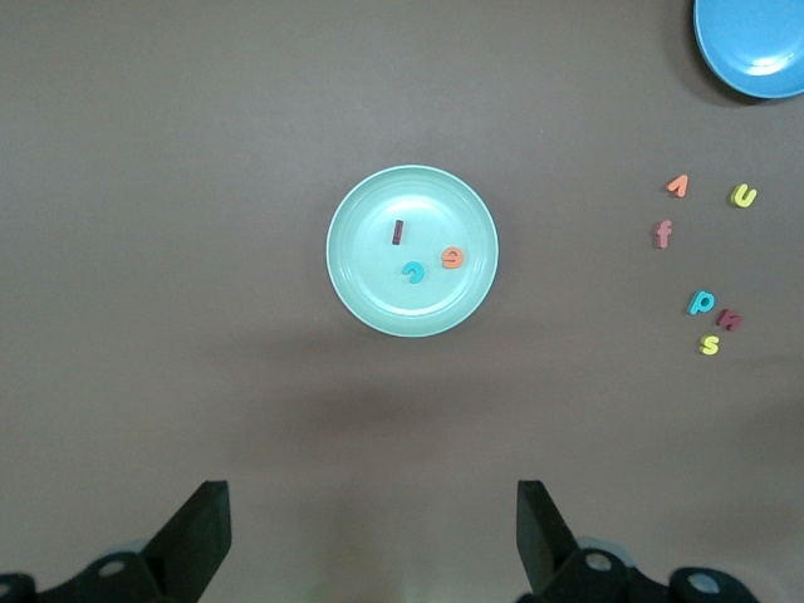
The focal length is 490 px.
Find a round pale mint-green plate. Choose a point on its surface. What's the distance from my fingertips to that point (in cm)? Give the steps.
Where the fingertips would meet: at (375, 491), depth: about 16.4 cm
Round pale mint-green plate: at (442, 214), depth: about 57.1 cm
Forward = object depth - fingertip depth = 57.1 - 16.4 = 40.7 cm
Right of the fingertips: about 5.3 cm
Down from the fingertips: about -17.1 cm
Total distance = sqrt(forward^2 + right^2 + down^2) = sqrt(40.7^2 + 5.3^2 + (-17.1)^2) = 44.5 cm
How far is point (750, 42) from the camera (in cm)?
55.8
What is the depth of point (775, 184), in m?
0.59
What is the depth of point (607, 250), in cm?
59.5
